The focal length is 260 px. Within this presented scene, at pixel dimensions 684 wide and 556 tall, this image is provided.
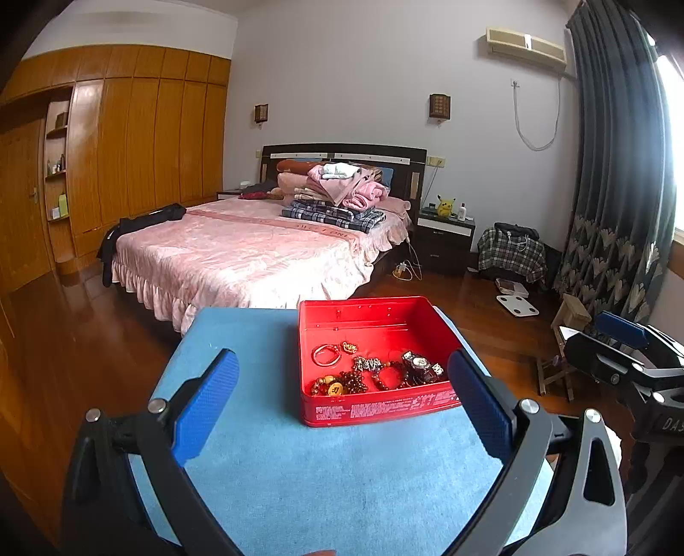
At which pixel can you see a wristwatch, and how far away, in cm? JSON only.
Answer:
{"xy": [420, 365], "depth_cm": 38.7}

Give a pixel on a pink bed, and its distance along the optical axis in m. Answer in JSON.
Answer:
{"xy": [257, 252], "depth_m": 1.006}

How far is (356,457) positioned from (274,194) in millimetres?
2453

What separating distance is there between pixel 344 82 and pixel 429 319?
2.77m

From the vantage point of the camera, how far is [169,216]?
154.3 centimetres

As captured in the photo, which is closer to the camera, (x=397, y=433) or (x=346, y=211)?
(x=397, y=433)

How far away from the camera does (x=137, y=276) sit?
1.07 metres

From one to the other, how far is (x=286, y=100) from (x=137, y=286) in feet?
8.71

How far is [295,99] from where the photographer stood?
2.49 metres

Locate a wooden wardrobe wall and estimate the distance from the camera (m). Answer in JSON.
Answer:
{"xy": [141, 146], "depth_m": 2.036}

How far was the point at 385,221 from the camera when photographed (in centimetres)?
182.4

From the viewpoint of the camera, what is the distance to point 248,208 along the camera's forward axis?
188.3 centimetres

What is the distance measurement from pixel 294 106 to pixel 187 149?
4.897 ft

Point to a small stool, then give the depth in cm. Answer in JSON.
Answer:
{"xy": [569, 312], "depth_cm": 121.3}

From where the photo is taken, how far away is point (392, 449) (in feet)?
0.92

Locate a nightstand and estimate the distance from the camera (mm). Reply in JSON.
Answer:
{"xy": [445, 240], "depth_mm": 2014}

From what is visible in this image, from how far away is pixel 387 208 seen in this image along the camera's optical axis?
2.12m

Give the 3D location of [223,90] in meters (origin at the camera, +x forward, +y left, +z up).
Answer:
(2.738, 1.722, 2.721)

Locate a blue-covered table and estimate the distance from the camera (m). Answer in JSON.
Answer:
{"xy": [334, 479], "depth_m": 0.239}

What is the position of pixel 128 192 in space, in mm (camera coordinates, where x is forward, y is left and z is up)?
(2100, 2432, 1006)

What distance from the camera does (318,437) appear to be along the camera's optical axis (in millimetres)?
294

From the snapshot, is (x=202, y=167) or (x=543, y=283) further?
(x=202, y=167)

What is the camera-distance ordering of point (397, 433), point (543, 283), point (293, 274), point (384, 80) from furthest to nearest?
point (384, 80) → point (543, 283) → point (293, 274) → point (397, 433)
